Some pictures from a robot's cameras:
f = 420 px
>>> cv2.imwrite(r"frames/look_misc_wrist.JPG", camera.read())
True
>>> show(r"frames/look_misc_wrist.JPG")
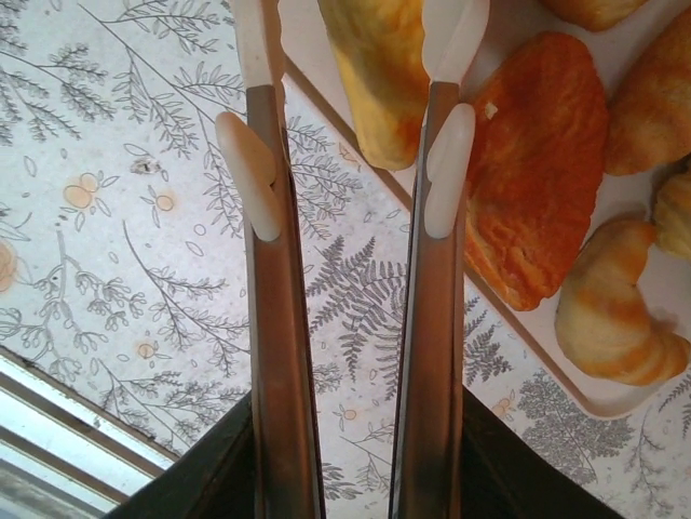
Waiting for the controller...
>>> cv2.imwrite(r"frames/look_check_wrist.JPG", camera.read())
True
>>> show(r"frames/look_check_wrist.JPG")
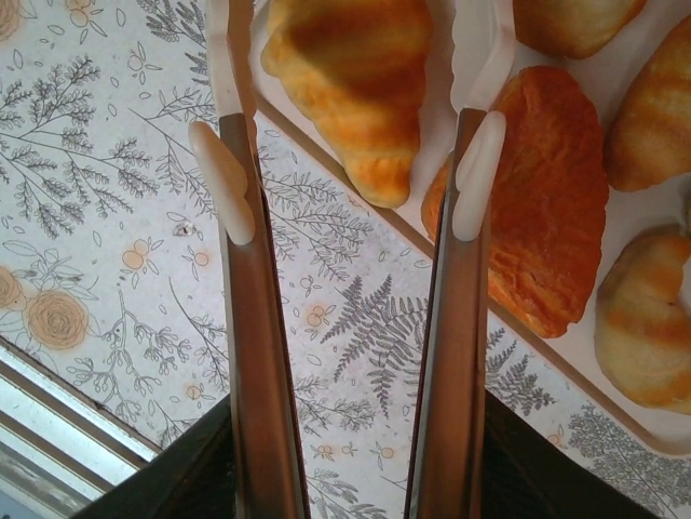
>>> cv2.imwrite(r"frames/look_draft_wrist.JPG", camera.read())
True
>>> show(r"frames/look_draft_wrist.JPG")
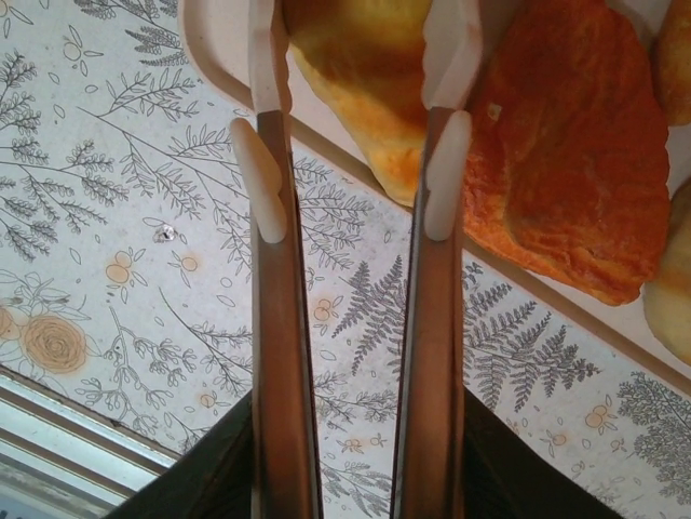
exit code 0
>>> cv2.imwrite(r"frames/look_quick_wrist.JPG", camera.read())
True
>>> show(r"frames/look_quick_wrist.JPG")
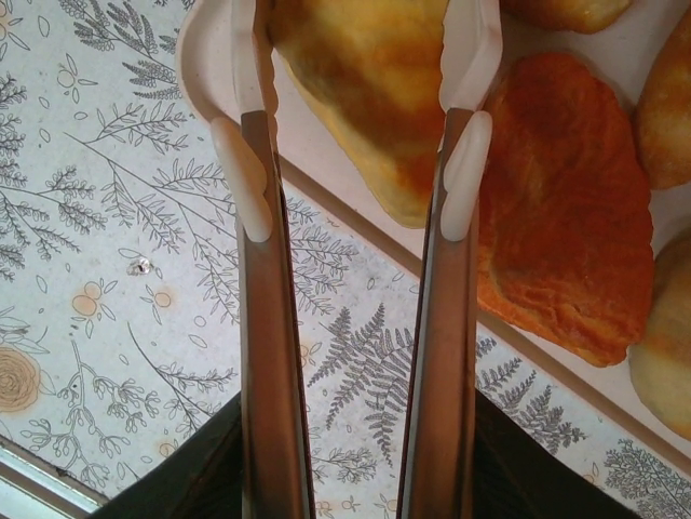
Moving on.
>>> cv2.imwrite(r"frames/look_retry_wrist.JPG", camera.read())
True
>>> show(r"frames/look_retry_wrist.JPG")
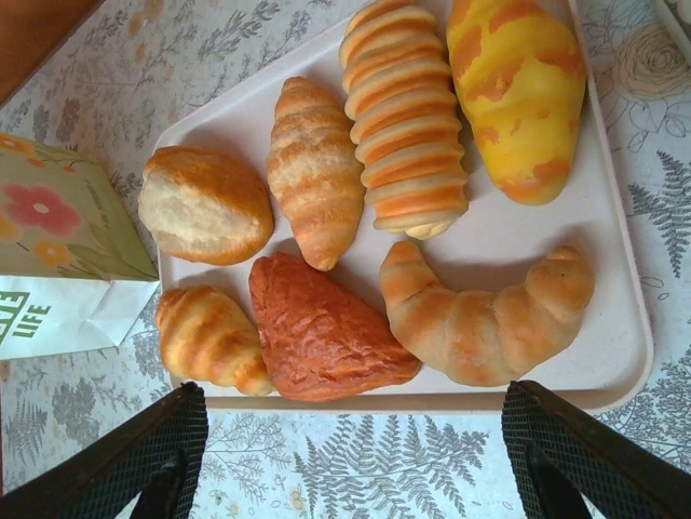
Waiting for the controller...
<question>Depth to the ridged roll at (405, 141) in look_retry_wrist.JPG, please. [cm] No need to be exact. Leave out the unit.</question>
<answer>23</answer>
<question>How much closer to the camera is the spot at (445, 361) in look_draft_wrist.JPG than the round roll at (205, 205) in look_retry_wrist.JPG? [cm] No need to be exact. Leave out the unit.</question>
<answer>24</answer>
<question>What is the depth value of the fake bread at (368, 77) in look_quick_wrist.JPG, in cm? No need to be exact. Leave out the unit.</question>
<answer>13</answer>
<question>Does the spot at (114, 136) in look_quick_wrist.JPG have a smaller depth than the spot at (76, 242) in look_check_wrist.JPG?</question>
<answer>Yes</answer>
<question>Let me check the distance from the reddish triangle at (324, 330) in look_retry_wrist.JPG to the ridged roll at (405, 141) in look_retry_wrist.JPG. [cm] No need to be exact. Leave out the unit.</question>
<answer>12</answer>
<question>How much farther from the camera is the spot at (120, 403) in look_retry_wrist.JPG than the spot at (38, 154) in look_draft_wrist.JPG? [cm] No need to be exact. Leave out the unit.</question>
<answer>26</answer>
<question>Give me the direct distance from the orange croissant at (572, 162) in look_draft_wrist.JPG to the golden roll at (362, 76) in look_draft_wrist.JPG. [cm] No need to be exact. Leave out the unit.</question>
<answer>9</answer>
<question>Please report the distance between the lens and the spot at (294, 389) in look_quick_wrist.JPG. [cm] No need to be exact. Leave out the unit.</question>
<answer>8</answer>
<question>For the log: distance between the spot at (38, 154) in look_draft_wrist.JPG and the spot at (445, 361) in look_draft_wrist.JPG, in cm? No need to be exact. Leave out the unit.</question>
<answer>24</answer>
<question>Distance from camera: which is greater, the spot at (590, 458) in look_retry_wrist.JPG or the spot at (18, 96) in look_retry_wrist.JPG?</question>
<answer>spot at (18, 96) in look_retry_wrist.JPG</answer>
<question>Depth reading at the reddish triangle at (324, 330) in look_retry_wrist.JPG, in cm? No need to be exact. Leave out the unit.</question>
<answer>26</answer>
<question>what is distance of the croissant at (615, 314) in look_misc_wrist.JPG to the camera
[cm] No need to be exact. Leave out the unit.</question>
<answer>24</answer>
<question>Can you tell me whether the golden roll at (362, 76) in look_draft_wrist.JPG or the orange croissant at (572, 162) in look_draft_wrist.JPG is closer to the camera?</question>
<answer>golden roll</answer>
